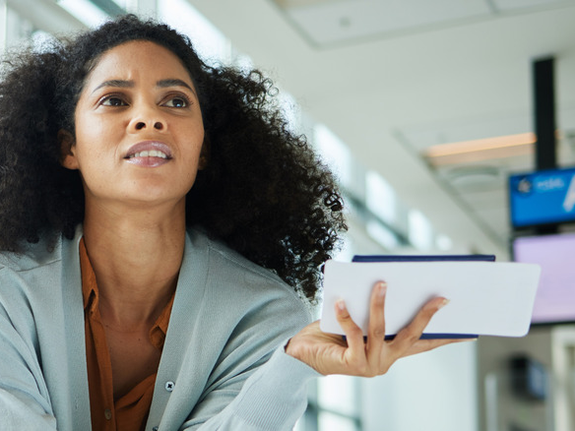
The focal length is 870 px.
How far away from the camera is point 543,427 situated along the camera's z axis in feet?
25.0

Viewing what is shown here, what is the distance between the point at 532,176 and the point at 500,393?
3.34 m

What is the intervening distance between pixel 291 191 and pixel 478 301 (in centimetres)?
76

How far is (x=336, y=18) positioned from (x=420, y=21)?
54 centimetres

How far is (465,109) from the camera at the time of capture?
277 inches

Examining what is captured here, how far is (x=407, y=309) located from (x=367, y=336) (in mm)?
82

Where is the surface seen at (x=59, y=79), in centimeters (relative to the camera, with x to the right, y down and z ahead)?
(-55, -33, 207)

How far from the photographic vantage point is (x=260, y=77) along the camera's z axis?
2360 millimetres

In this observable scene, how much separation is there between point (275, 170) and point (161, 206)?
1.29ft

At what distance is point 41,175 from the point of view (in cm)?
206

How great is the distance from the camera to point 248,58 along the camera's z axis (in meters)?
5.90

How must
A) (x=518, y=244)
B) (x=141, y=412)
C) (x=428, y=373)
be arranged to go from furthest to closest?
1. (x=428, y=373)
2. (x=518, y=244)
3. (x=141, y=412)

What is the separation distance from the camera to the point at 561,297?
542cm

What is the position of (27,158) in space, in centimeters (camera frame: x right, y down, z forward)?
(-61, -13, 203)

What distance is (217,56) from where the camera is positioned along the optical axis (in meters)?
2.47

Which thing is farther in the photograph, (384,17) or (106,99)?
(384,17)

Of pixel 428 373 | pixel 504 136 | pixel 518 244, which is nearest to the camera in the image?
pixel 518 244

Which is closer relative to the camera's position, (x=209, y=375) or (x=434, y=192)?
(x=209, y=375)

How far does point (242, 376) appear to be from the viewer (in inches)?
73.3

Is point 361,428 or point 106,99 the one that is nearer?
point 106,99

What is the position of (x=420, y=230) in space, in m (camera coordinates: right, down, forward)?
(1.87, 0.21, 12.27)

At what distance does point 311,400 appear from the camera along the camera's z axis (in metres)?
9.10

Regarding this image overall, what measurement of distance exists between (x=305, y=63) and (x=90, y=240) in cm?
429
